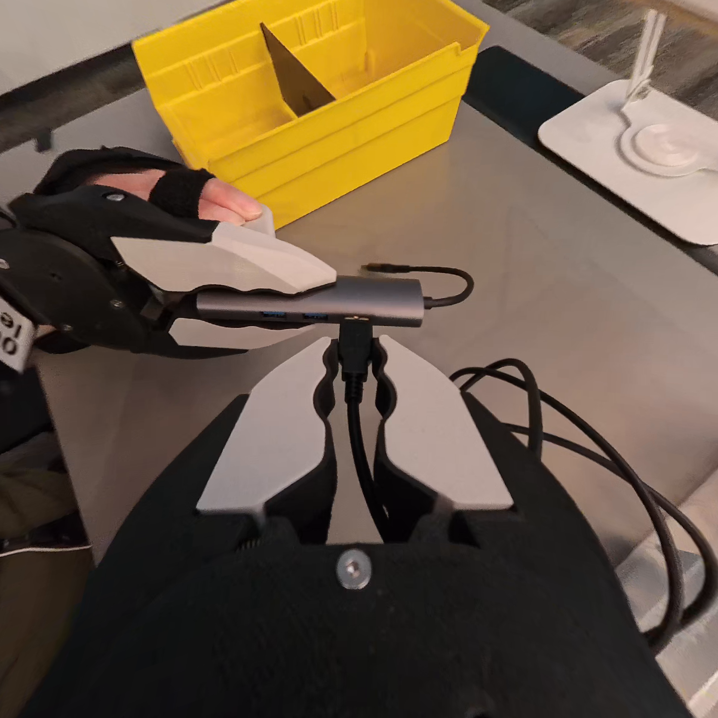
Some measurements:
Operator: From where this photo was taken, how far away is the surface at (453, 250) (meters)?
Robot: It's 0.312 meters away.
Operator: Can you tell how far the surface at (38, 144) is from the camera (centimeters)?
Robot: 41.6 centimeters from the camera.
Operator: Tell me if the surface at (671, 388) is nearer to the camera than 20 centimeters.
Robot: nope
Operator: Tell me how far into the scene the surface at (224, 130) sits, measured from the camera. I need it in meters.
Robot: That's 0.391 meters.
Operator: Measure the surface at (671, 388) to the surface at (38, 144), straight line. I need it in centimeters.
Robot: Looks like 78.9 centimeters.
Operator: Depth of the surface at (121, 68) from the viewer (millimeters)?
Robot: 1801 millimeters or so.
